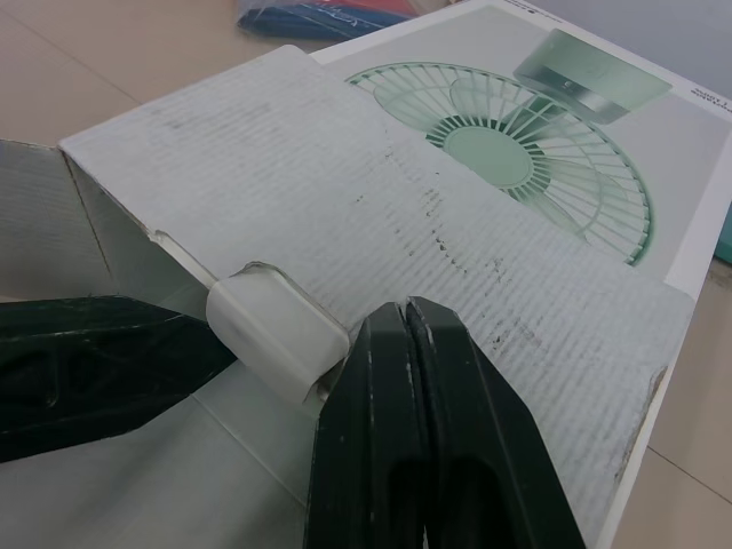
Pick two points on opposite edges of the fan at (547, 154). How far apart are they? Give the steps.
Real size ≈ 10.5 cm
Endpoints: (401, 63), (651, 219)
Size in the image = √((651 − 401)² + (219 − 63)²) = 295 px
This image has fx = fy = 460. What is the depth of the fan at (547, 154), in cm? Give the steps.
Depth = focal length × real size / size in the image = 460 × 10.5 / 295 = 16.4 cm
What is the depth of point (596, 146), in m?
0.16
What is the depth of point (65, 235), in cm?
14.1
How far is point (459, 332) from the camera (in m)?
0.08
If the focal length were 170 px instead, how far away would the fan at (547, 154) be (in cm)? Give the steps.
Depth = focal length × real size / size in the image = 170 × 10.5 / 295 = 6.1 cm
